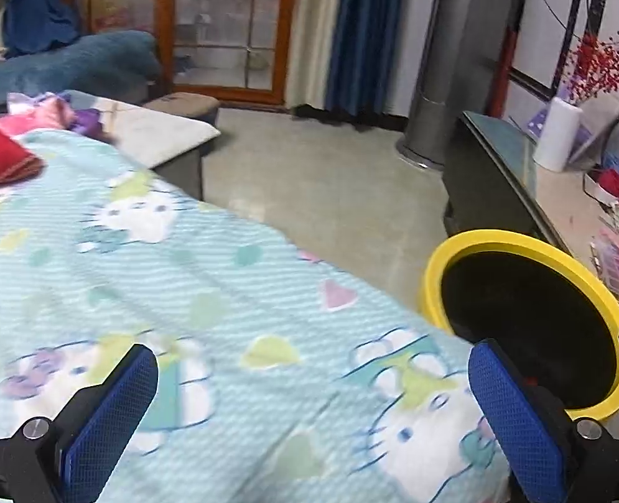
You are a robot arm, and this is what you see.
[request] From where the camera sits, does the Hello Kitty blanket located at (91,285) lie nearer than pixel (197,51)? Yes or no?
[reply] Yes.
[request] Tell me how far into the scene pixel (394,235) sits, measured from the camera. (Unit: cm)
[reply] It's about 131.4 cm away.
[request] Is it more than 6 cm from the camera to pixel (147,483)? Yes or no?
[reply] Yes.
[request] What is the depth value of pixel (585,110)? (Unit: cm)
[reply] Roughly 91.1 cm.
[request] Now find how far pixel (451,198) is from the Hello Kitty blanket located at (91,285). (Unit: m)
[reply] Roughly 1.207 m.
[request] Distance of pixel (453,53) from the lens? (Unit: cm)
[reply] Maybe 145.2 cm.
